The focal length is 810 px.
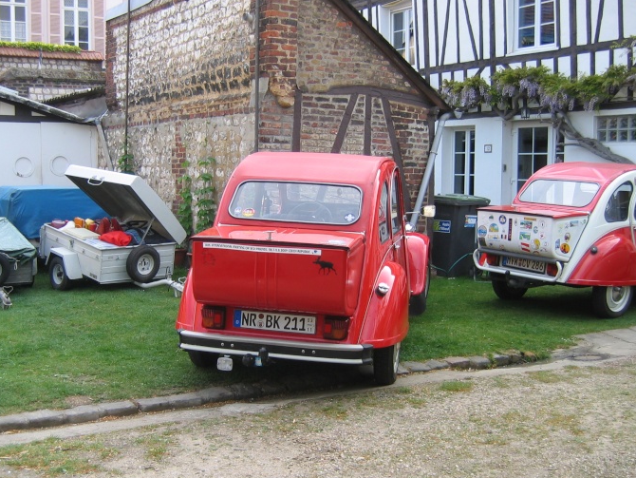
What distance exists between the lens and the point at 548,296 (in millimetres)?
11849

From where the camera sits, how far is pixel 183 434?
220 inches

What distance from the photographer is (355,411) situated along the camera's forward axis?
20.4ft

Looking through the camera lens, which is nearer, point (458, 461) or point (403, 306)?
point (458, 461)

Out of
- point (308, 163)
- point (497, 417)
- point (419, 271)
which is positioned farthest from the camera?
point (419, 271)

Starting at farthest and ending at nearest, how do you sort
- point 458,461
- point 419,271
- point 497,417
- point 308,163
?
1. point 419,271
2. point 308,163
3. point 497,417
4. point 458,461

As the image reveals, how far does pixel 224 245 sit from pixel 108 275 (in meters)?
5.08

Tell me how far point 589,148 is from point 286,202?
10.3 meters

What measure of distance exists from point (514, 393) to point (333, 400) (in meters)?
1.52

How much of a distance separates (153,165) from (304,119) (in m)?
3.97

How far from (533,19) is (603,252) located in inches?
334

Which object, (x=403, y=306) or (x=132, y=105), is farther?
(x=132, y=105)

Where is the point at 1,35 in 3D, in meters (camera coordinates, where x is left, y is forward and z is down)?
(11.56, 29.55, -7.42)

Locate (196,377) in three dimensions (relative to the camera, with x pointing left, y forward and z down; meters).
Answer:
(1.04, 6.96, 1.19)

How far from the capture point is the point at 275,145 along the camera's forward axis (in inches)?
445

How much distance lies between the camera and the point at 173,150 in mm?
13577

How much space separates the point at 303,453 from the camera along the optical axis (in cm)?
526

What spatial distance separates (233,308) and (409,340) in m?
2.66

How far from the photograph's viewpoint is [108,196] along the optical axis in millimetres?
11245

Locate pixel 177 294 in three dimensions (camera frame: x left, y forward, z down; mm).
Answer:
(1824, 10546, 717)

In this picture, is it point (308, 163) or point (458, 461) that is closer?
point (458, 461)

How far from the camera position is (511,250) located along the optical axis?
1021 centimetres

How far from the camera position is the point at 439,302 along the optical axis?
10.9 m
